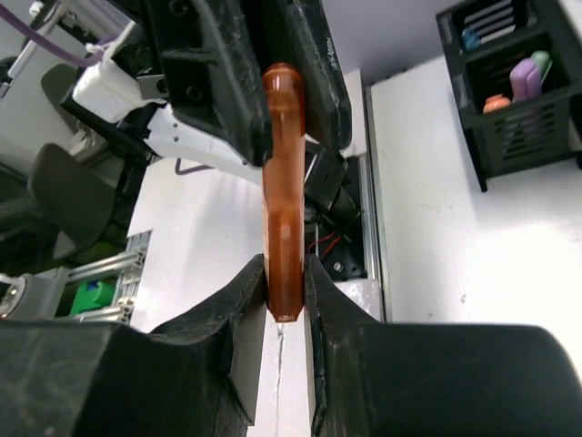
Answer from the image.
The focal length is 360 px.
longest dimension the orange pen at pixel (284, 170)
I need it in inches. 3.4
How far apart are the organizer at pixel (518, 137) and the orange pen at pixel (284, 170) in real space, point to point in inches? 13.8
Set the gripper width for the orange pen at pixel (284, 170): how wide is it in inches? 0.5
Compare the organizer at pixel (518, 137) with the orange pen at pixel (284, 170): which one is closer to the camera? orange pen
